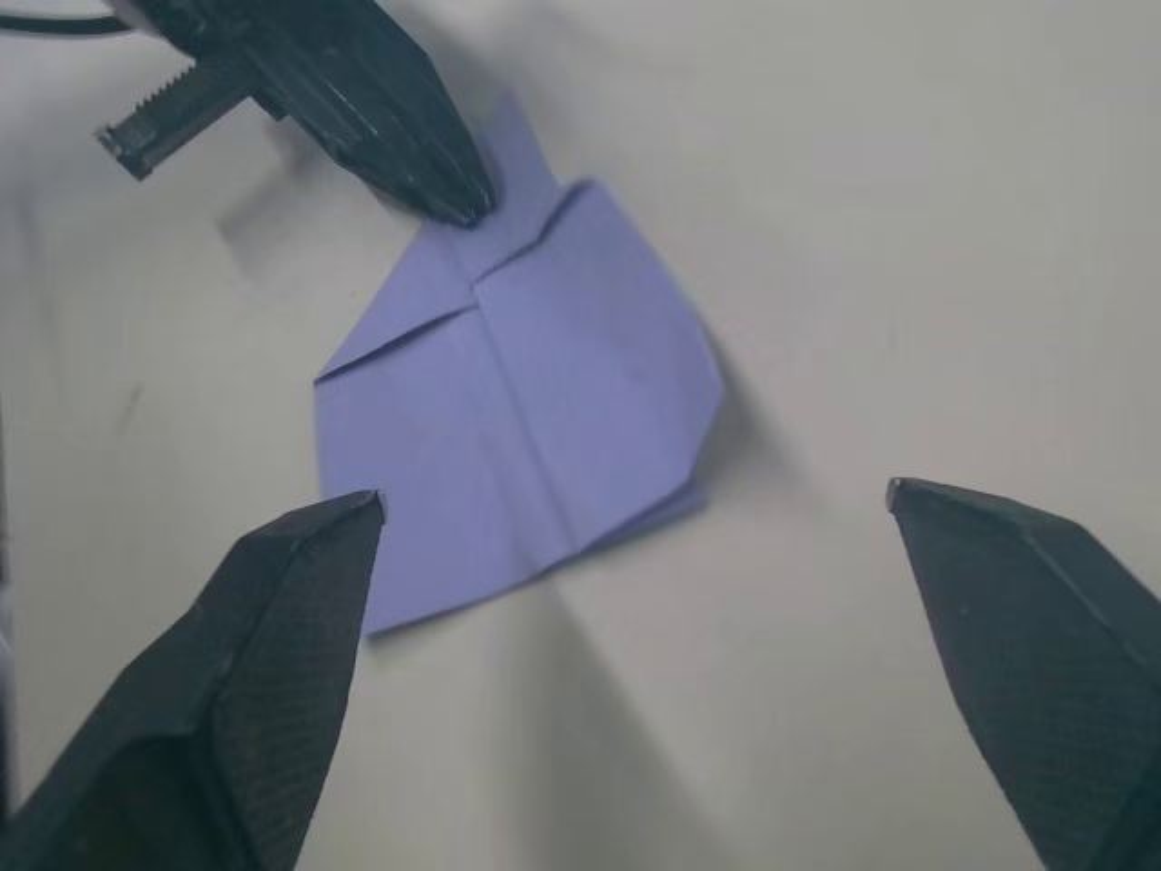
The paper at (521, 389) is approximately nine centimetres in width.
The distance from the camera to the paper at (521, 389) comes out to sixteen centimetres.
